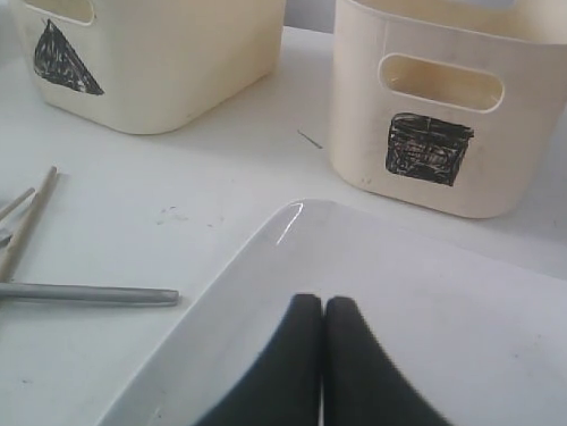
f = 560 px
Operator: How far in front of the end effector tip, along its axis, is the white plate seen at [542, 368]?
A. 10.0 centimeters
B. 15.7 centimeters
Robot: B. 15.7 centimeters
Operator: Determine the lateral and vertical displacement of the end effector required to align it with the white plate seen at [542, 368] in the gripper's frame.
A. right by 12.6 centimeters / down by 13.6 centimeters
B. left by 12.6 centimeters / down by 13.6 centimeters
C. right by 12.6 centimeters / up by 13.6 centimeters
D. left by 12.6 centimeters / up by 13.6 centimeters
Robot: A. right by 12.6 centimeters / down by 13.6 centimeters
